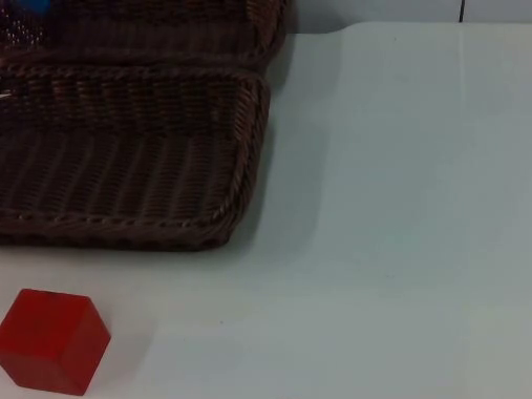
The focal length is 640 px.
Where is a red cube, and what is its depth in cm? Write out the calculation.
Location: (52, 340)
Endpoints: (48, 390), (60, 293)
Size in pixels = sqrt((60 - 48)**2 + (390 - 293)**2) = 98 px
Real size ~ 6.5 cm
Distance from the camera = focal length * real size / size in pixels = 640 * 6.5 / 98 = 42.4 cm
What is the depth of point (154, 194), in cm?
53.5
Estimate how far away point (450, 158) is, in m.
0.57
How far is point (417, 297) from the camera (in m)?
0.48
